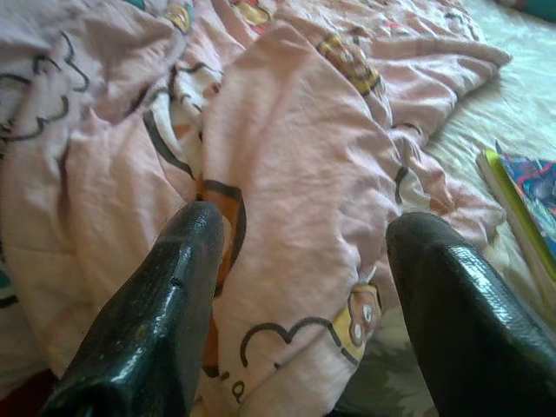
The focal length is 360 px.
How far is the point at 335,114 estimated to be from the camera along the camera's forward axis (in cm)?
30.6

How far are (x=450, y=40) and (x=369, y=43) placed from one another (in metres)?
0.142

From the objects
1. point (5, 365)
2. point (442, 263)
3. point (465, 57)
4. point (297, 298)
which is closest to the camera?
point (442, 263)

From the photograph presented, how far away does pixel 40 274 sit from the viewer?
28.3cm

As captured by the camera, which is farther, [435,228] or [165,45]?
[165,45]

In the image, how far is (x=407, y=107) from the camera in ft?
1.338

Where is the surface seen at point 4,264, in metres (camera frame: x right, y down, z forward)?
(-0.233, 0.049, 0.295)

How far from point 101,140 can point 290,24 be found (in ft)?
0.723

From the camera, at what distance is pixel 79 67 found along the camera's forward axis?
1.074 feet

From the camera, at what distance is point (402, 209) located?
323 mm

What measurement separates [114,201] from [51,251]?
0.065 meters

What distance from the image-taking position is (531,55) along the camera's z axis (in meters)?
0.780

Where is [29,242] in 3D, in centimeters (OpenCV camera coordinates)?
(-20.1, 2.9, 27.9)

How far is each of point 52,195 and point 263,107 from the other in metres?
0.188

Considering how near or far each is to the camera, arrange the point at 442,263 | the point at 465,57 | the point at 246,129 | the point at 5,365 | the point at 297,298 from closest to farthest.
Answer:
the point at 442,263
the point at 297,298
the point at 246,129
the point at 5,365
the point at 465,57

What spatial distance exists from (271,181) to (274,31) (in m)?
0.187

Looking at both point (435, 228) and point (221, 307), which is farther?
point (221, 307)

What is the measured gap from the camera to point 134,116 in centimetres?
32.8

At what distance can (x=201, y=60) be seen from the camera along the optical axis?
0.412 meters

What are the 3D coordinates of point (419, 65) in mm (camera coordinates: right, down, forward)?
(201, -205, 507)

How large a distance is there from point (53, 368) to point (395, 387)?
0.335 metres

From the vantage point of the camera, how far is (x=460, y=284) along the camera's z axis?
0.065 metres
